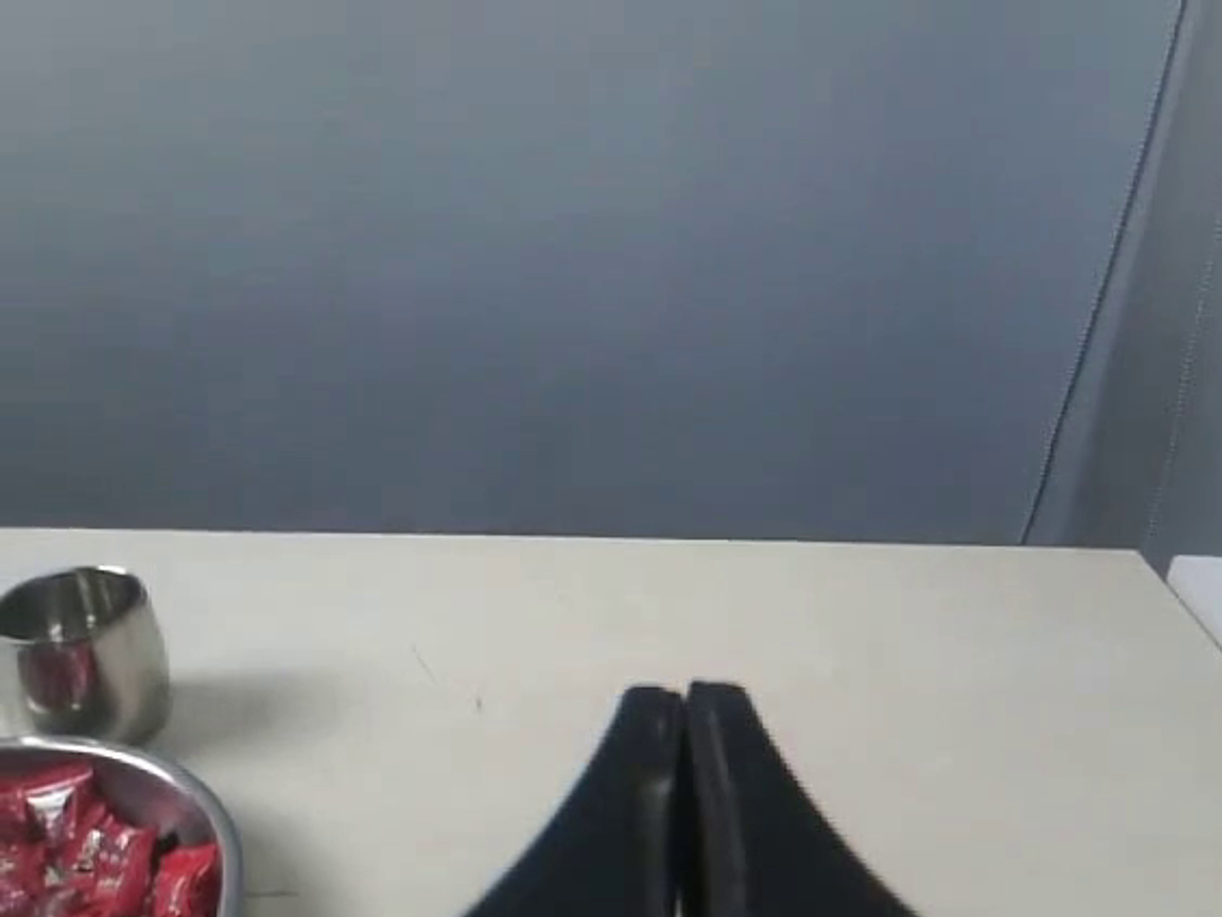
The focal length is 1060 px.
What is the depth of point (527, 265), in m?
0.893
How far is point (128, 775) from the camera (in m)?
0.480
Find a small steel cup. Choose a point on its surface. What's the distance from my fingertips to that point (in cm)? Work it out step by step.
Where the fingertips would meet: at (685, 758), depth: about 12.0 cm
Small steel cup: at (83, 660), depth: about 49.3 cm
Forward = object depth - fingertip depth = 49.3 - 12.0 = 37.3 cm
Right of the fingertips: about -27.7 cm
Down from the fingertips: about 5.3 cm
Distance = sqrt(forward^2 + right^2 + down^2) = sqrt(37.3^2 + (-27.7)^2 + 5.3^2) = 46.8 cm
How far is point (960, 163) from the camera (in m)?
0.887
